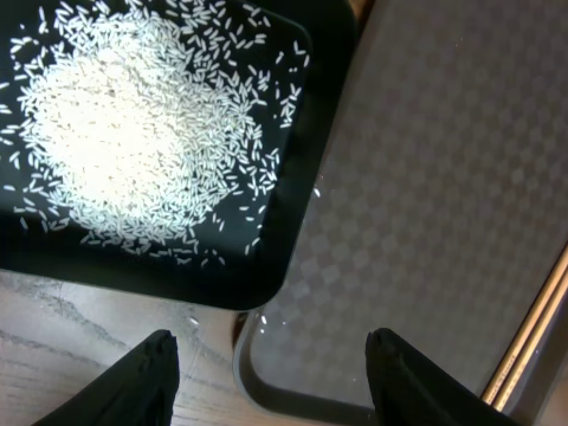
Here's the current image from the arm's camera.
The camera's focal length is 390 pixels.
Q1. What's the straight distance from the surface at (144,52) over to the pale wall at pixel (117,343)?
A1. I'd need a view that shows the pale wall, and this one doesn't.

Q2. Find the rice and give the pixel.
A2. (135,118)

